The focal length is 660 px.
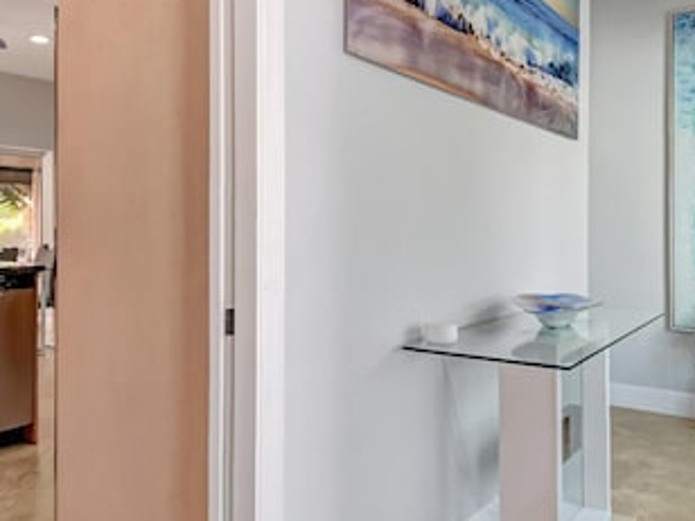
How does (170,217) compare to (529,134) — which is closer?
(170,217)

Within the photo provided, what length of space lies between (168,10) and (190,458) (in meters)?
1.12

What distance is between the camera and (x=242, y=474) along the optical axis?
1.41 meters

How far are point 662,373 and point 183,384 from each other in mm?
3164

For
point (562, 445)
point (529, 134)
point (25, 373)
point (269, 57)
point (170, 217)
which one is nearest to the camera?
point (269, 57)

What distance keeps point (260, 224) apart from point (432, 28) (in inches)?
35.6

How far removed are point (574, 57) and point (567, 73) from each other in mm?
139

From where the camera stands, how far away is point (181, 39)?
1.64 m

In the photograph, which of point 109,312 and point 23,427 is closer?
point 109,312

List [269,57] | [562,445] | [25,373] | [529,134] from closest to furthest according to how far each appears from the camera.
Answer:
[269,57], [562,445], [529,134], [25,373]

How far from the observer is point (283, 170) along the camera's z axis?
143cm

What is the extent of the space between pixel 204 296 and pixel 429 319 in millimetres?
691

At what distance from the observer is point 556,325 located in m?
2.03

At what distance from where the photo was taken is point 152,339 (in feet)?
5.68

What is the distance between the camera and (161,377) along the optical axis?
1716 mm

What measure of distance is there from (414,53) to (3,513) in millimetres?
2349

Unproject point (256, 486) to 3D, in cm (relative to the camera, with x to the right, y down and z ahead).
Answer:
(-18, 46, 139)

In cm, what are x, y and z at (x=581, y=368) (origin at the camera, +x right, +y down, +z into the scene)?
(82, 38, 230)

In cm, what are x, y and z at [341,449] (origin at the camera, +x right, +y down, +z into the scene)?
(-1, 46, 163)

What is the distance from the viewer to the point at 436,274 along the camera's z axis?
198cm

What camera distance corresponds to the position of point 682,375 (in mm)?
3781

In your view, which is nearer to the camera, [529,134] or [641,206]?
[529,134]

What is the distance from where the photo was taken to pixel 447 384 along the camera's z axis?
6.70ft
